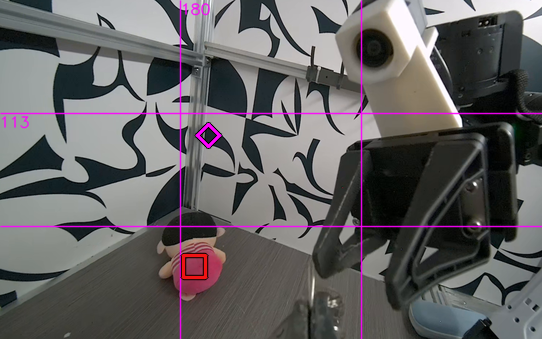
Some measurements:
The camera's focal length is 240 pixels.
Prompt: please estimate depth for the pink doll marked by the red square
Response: 50.1 cm.

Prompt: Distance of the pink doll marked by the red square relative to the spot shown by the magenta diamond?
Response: I get 40.2 cm.

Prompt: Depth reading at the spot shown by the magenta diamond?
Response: I'd say 79.3 cm.

